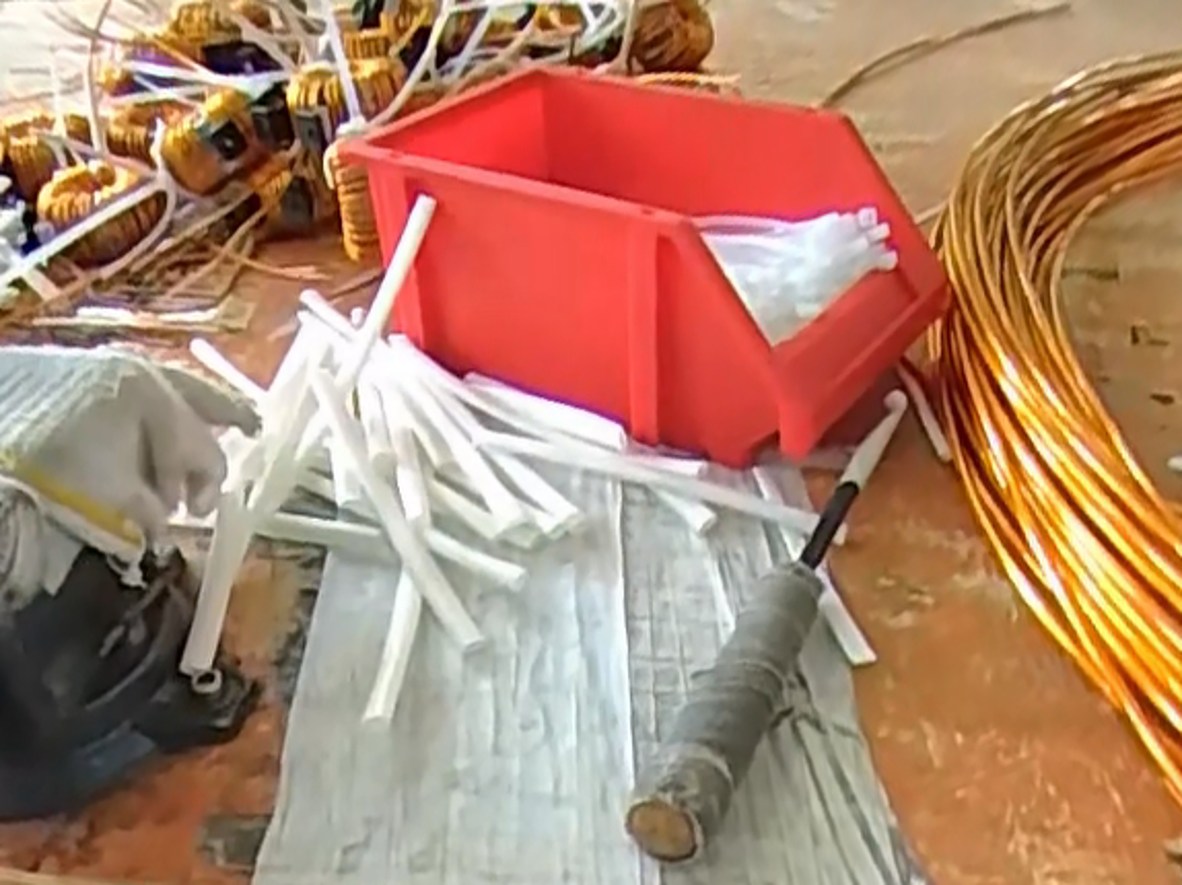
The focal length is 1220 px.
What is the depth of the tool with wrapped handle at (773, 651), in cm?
45.8
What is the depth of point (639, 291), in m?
0.550
